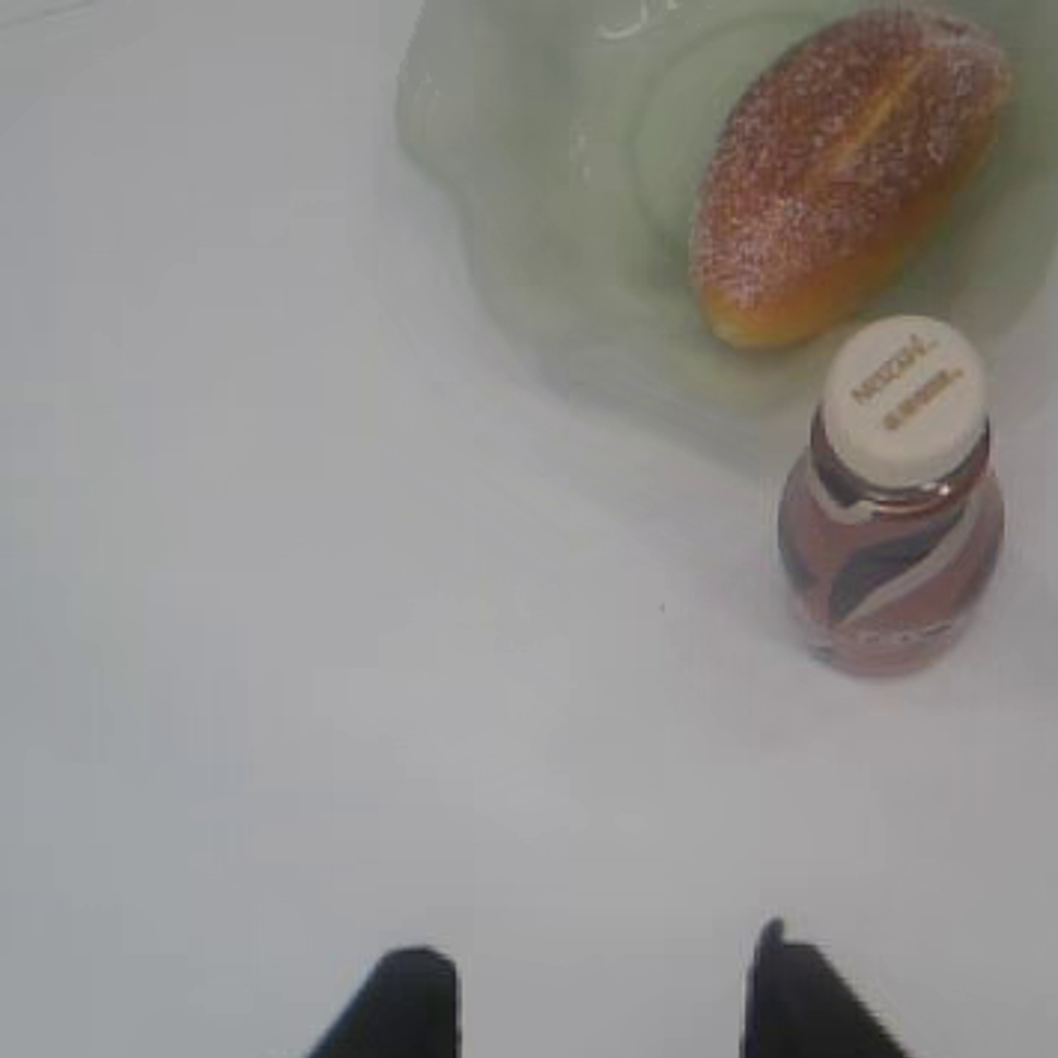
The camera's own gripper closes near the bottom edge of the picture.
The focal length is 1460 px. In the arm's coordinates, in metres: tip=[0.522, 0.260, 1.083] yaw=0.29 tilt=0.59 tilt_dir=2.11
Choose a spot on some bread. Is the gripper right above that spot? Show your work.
Bread: at (850, 147)
Spot straight below the gripper: (761, 993)
Offset right in the picture ≈ 0.030 m
Offset up in the picture ≈ 0.230 m
Picture right, in the arm's axes = (cos(yaw), sin(yaw)) = (cos(0.29), sin(0.29)) = (0.958, 0.286)
Picture up, in the arm's axes = (-sin(yaw), cos(yaw)) = (-0.286, 0.958)
Move = offset right × picture right + offset up × picture up = 0.030 × (0.958, 0.286) + 0.230 × (-0.286, 0.958) = (-0.037, 0.229) m
Goal = tip + move = (0.522, 0.260) + (-0.037, 0.229) = (0.485, 0.489) m
Distance to move = √((-0.037)² + 0.229²) = 0.232 m
Lined up (within 0.02 m)? 0.232 ≥ 0.02, so no
